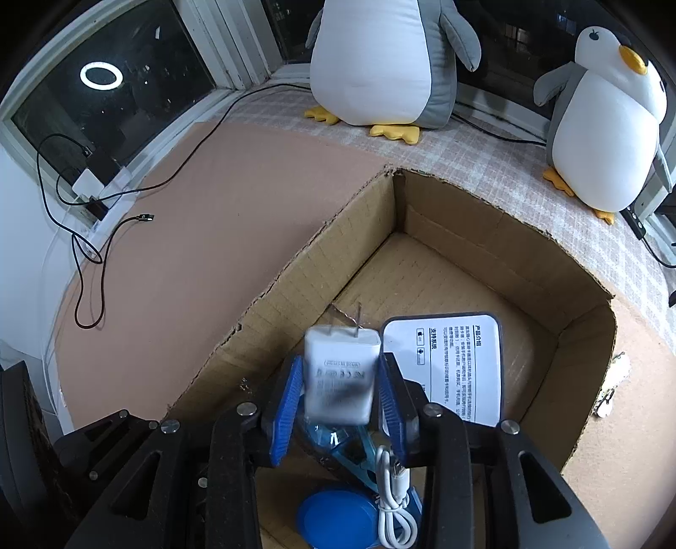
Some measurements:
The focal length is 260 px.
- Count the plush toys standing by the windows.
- There are two plush toys by the windows.
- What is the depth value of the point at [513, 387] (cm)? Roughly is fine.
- 13 cm
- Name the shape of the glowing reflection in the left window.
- A ring
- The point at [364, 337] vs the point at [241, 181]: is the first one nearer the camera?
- yes
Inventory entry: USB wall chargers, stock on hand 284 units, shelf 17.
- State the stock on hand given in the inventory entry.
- 284 units
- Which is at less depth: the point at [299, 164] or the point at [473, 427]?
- the point at [473, 427]
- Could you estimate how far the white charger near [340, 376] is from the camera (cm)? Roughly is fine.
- 12 cm
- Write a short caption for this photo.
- A gripper with blue pads holds a white charger over an open cardboard box at night.
